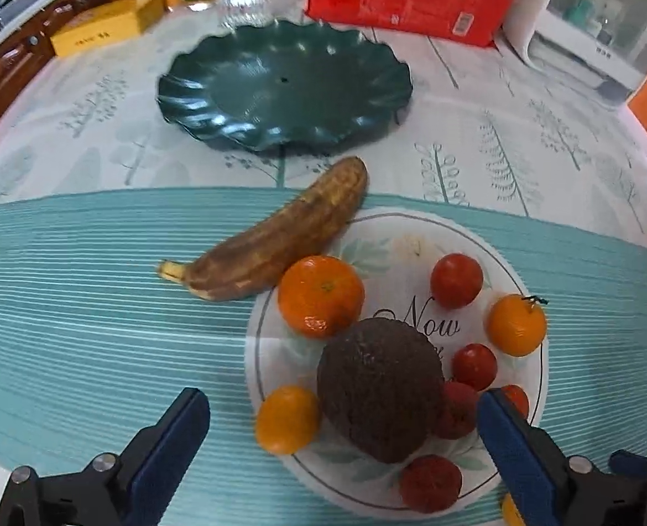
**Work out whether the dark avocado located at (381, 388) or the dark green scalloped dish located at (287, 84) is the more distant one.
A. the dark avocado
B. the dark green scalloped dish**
B.

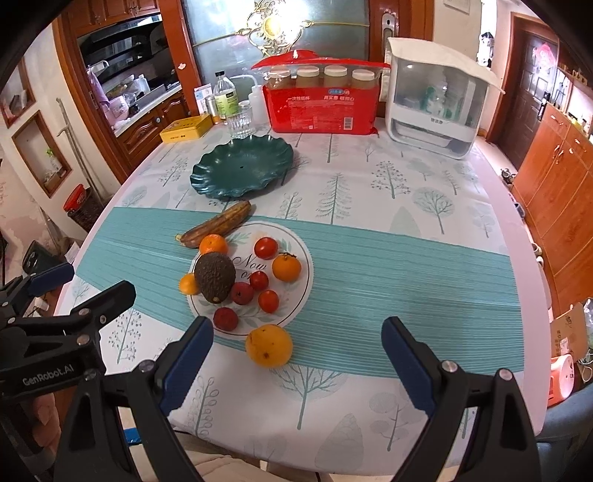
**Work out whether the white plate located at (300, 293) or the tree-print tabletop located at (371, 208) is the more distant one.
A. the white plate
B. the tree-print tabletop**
B.

